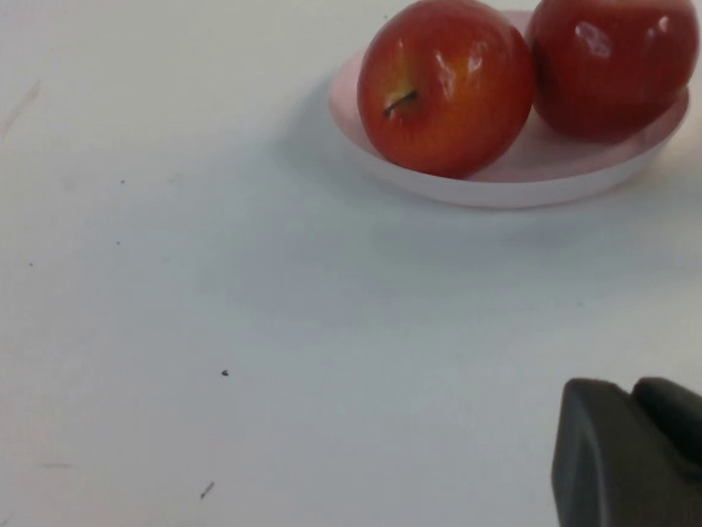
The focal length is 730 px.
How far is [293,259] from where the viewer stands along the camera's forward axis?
333 millimetres

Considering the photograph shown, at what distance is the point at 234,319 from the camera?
30.8cm

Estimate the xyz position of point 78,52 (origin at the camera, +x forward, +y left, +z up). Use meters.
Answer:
(0.517, 0.191, 0.148)

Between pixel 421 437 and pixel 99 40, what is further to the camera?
pixel 99 40

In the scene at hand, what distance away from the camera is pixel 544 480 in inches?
9.45

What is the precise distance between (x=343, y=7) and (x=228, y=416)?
362 mm

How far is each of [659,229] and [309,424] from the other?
0.589 feet

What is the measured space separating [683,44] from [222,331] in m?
0.234

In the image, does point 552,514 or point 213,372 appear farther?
point 213,372

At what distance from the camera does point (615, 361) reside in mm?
274

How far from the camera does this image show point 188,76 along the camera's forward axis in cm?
47.5

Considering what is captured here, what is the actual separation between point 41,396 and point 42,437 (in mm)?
21

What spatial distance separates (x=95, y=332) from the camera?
0.309 meters

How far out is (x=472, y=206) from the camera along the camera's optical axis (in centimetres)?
35.0

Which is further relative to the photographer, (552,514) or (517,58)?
(517,58)

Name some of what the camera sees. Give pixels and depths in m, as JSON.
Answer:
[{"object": "pink plate", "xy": [500, 184], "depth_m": 0.322}]

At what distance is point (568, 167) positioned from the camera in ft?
1.181

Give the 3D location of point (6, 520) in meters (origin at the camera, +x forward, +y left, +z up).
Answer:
(0.245, 0.116, -0.087)
